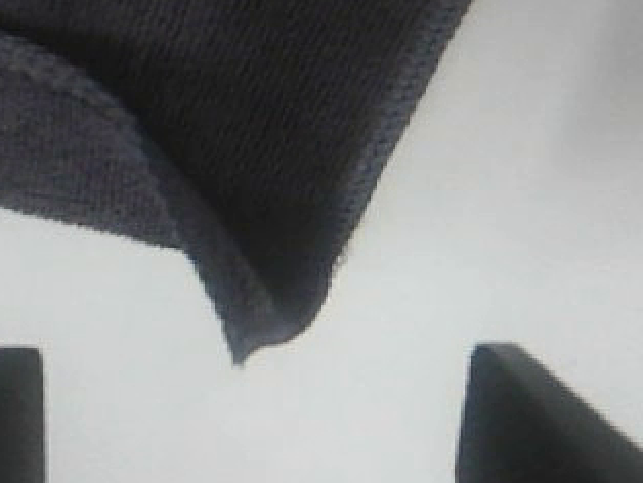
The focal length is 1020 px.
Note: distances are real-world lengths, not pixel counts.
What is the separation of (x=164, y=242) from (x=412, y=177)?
1.80 inches

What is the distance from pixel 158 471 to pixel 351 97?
106 mm

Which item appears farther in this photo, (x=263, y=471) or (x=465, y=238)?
(x=263, y=471)

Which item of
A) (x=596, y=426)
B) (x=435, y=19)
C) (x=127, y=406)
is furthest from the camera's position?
(x=127, y=406)

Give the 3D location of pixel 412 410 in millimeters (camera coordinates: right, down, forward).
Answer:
(18, 34, 213)

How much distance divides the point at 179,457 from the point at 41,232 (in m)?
0.065

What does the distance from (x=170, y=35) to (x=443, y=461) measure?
113 millimetres

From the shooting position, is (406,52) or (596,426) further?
(406,52)

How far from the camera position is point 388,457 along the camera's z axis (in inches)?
8.76

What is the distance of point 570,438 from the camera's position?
9.8 cm

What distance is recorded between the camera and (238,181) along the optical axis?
172mm

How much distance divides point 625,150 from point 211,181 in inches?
2.69

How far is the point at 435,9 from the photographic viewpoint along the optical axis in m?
0.154

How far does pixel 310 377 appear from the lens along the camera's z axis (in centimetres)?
20.8

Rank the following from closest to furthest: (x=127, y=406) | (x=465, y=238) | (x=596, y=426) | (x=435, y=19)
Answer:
1. (x=596, y=426)
2. (x=435, y=19)
3. (x=465, y=238)
4. (x=127, y=406)

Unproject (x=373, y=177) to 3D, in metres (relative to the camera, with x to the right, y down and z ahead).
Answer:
(0.009, -0.011, 0.171)

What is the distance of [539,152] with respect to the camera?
0.172 meters

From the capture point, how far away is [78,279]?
0.193 meters

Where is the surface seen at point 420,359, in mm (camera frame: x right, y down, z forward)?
(19, 23, 204)

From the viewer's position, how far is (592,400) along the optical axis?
0.688 feet

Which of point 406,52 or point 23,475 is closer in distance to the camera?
point 23,475

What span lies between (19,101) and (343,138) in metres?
0.054

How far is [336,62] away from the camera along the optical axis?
160mm
